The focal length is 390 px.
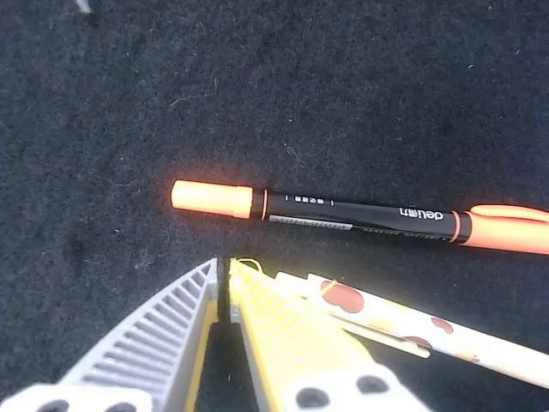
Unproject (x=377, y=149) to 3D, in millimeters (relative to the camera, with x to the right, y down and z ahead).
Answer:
(47, -21, 162)

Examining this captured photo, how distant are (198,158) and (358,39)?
0.086 meters

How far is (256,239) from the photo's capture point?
158 millimetres

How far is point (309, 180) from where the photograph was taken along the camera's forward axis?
162 mm

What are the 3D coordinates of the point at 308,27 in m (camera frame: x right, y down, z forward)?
(0.019, -0.075, 0.169)

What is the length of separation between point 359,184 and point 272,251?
1.77 inches

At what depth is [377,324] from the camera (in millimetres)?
141

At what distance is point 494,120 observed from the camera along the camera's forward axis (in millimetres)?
162

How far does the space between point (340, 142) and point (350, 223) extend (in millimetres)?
36

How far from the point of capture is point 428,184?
0.159 m

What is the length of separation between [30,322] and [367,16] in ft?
0.619

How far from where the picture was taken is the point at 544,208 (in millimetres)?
158

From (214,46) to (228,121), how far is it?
34mm

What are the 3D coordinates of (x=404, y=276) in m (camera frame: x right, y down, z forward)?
(0.055, 0.030, 0.153)

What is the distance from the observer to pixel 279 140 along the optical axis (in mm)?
165

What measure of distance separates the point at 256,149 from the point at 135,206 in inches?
2.17

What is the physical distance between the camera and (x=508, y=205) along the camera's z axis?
158mm

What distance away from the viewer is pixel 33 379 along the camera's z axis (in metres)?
0.152
